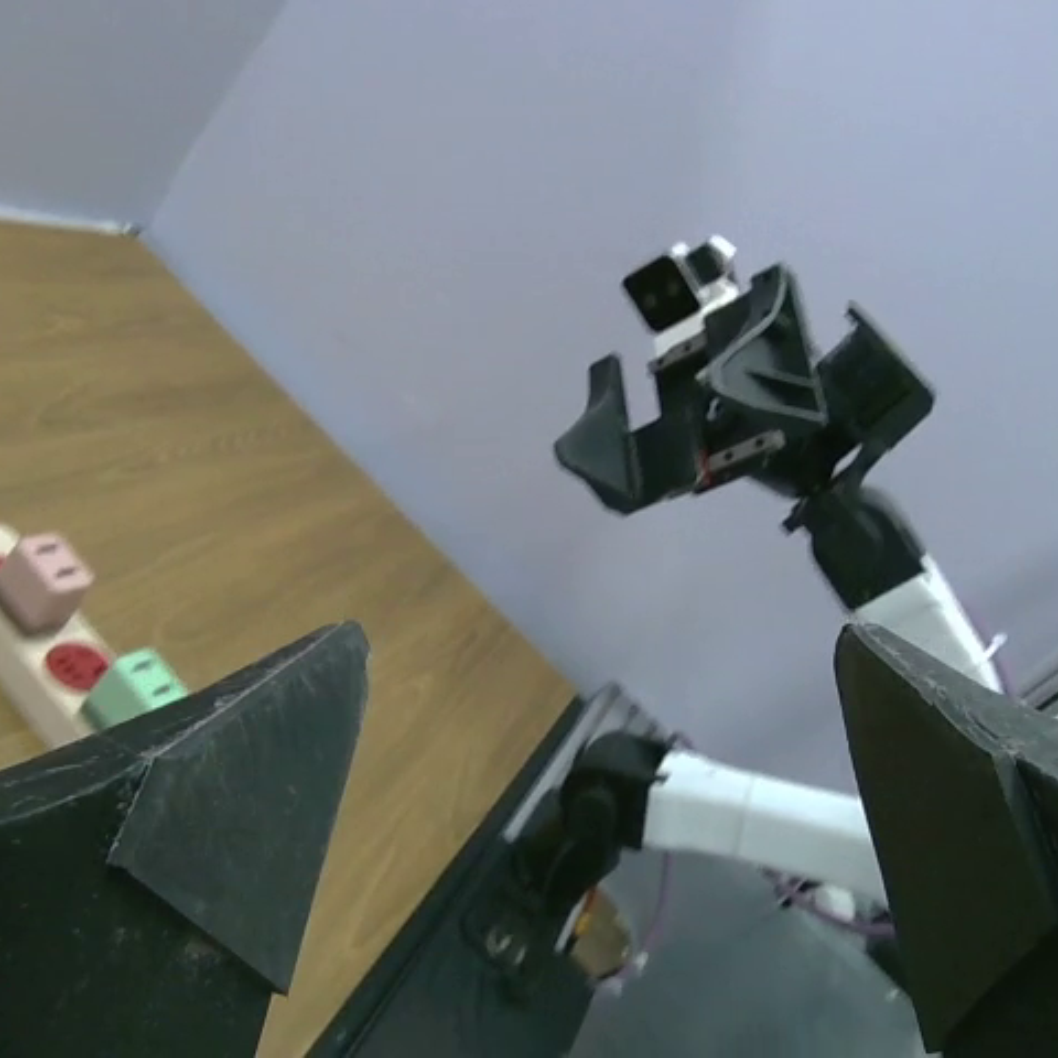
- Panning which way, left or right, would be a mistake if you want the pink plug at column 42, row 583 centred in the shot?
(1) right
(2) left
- 1
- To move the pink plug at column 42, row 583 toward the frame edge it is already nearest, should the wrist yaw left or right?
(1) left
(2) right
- 2
